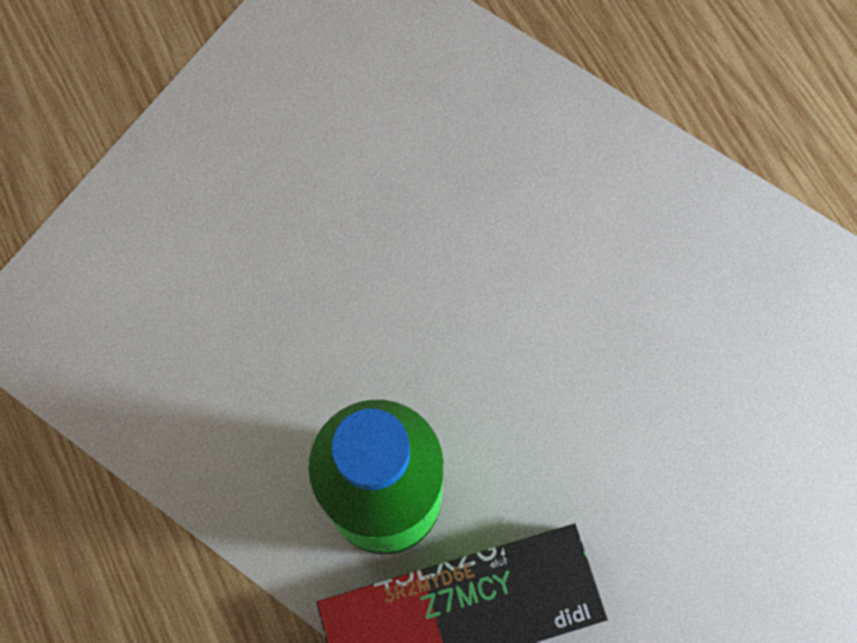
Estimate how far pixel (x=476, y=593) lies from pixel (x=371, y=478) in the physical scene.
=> 5.1 in
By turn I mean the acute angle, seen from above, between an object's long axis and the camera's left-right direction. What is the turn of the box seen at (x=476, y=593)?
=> 16 degrees
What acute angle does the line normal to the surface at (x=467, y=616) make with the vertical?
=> 0 degrees
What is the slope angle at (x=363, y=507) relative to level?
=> 60 degrees
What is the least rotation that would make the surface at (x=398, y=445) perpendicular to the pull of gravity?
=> 0 degrees
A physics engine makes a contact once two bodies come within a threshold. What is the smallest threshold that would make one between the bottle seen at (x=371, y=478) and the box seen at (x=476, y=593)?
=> 0.5 in
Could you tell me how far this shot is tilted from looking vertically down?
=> 18 degrees
